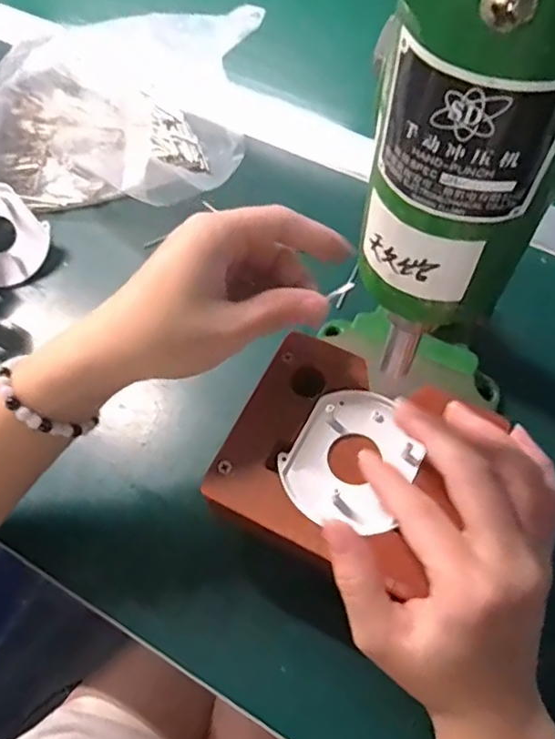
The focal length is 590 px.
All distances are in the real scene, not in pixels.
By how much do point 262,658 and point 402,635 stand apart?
113mm

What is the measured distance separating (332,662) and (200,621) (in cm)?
7.7

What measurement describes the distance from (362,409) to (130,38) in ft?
1.202

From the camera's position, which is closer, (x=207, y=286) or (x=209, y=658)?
(x=207, y=286)

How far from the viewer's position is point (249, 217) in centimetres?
24.7

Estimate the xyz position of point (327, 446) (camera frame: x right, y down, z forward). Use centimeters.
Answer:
(2.4, 3.8, 28.5)

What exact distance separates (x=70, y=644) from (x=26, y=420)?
0.646 metres

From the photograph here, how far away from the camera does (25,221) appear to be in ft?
1.357

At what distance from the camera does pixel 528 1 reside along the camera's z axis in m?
0.091

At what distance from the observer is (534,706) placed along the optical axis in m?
0.239

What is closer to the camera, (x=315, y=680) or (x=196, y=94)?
(x=315, y=680)

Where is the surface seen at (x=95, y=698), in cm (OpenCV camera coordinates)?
(-14.6, 26.4, 45.8)

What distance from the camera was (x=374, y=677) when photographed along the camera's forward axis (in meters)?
0.290

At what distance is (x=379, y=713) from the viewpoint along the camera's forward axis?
0.283m

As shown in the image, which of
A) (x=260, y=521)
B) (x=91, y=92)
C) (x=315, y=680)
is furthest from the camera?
(x=91, y=92)

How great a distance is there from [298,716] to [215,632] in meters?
0.060

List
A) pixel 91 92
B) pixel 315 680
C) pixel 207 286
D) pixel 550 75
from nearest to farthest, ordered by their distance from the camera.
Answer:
pixel 550 75 → pixel 207 286 → pixel 315 680 → pixel 91 92

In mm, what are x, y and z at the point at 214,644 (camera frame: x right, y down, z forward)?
(-35, 152, 318)

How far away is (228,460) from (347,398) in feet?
0.220

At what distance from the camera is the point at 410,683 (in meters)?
0.226

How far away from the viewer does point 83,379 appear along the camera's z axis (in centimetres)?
24.2

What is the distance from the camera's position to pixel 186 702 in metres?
0.451

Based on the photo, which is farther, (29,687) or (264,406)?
(29,687)
